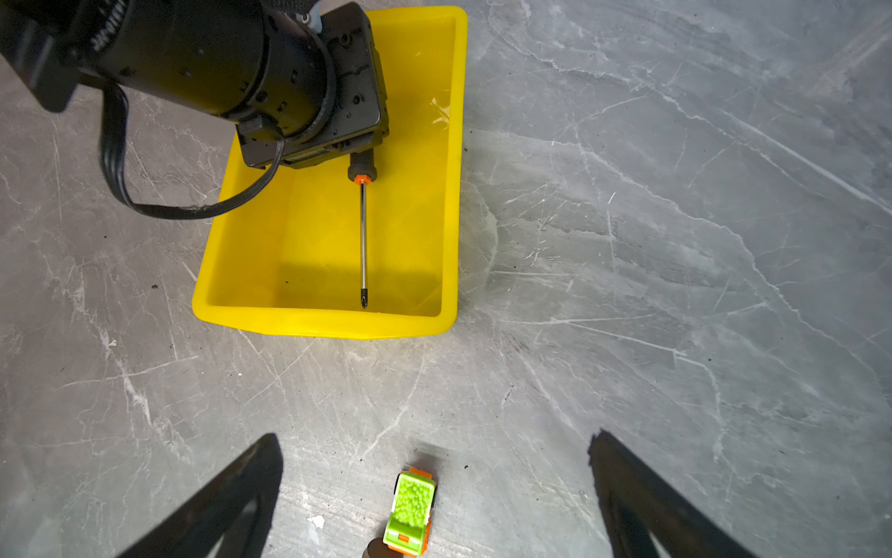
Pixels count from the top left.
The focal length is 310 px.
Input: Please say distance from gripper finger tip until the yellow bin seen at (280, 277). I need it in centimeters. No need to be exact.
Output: around 24 cm
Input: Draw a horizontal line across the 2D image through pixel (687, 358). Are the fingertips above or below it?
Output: below
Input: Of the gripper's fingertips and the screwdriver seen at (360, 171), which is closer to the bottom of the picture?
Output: the gripper's fingertips
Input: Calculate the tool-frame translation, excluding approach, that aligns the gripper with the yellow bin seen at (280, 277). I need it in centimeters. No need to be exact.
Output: left 15 cm, then down 4 cm
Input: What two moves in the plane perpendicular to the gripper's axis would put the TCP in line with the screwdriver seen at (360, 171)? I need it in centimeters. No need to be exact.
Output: left 6 cm, then up 5 cm
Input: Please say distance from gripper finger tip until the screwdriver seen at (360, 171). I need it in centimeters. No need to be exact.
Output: around 21 cm
